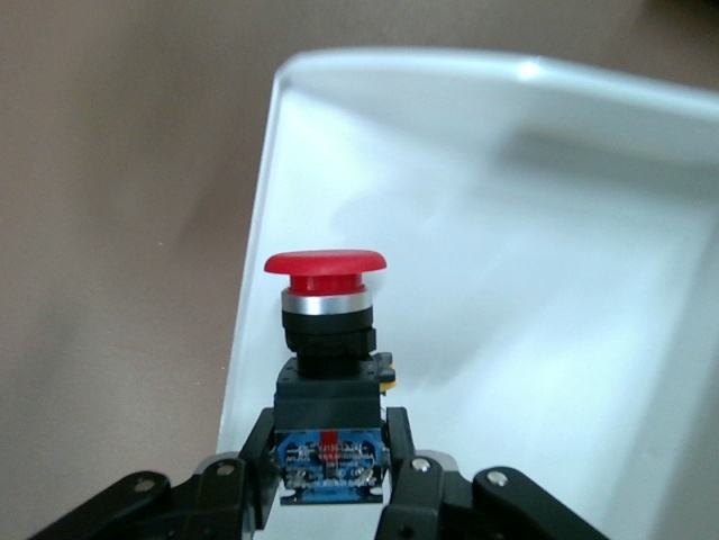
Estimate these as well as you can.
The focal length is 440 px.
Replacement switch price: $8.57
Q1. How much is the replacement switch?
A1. The replacement switch costs $8.57.

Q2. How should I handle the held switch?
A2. Grip its body, avoid pressing the top.

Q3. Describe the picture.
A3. A black gripper holds a push-button switch with a red mushroom-shaped top over an empty white container on a brownish surface.

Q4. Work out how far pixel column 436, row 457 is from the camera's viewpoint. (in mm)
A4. approx. 130 millimetres

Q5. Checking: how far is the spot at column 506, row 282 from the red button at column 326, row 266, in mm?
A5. approx. 158 millimetres

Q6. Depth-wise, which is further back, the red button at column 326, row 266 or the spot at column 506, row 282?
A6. the spot at column 506, row 282

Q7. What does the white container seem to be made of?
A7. It seems to be made of smooth, glossy plastic.

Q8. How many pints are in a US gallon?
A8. There are 8 pints in a US gallon.

